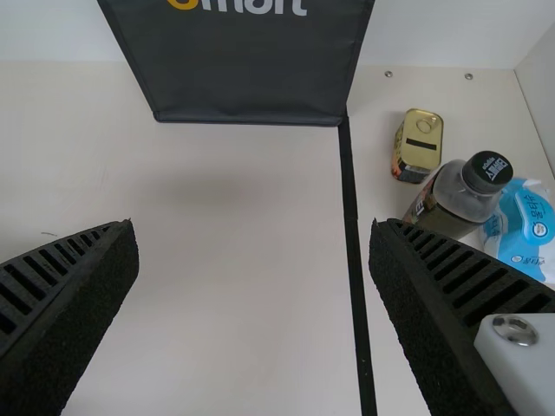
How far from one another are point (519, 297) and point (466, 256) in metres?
0.016

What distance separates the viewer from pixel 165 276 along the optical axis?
43.5 centimetres

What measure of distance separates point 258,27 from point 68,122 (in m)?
0.347

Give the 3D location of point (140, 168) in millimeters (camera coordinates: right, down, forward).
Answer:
(-202, -58, 500)

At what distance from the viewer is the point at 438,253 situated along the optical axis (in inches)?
3.54

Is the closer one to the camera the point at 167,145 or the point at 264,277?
the point at 264,277

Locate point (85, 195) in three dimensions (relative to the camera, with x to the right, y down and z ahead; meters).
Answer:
(-0.274, -0.017, 0.481)

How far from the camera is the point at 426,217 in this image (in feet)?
1.263

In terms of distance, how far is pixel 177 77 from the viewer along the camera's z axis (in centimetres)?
45.5

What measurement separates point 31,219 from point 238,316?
12.51 inches

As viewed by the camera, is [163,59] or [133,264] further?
[163,59]

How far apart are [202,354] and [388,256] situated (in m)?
0.362

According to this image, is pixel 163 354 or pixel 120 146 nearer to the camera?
pixel 163 354

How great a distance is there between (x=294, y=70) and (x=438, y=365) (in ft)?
1.415

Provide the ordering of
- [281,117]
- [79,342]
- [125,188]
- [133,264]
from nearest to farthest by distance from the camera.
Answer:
[79,342] → [133,264] → [125,188] → [281,117]

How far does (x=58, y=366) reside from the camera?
7.0cm

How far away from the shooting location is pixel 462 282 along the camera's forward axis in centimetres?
8.2

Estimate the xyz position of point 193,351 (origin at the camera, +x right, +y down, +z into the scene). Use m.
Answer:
(-0.099, 0.170, 0.399)

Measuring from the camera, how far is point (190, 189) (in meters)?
0.487

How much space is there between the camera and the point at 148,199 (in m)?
0.479

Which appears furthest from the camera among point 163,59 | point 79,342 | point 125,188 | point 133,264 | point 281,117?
point 281,117

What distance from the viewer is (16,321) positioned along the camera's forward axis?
68 mm

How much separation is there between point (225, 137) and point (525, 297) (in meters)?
0.488
